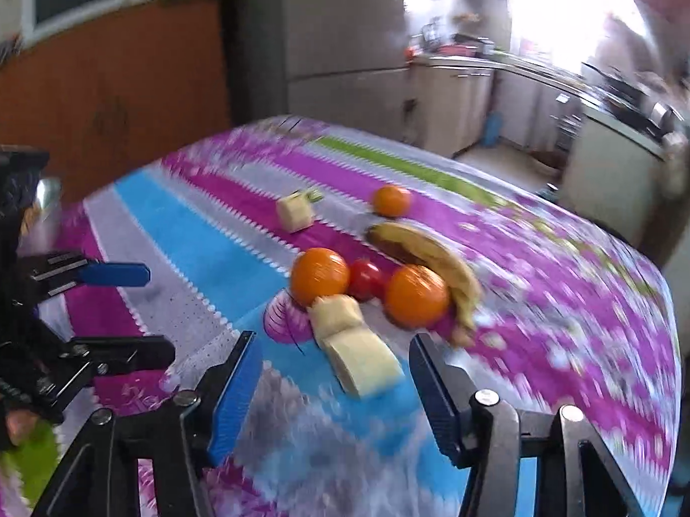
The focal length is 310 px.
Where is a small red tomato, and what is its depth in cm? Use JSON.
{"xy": [367, 282], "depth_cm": 21.8}
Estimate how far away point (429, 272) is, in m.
0.20
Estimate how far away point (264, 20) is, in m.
0.68
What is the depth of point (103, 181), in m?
0.71
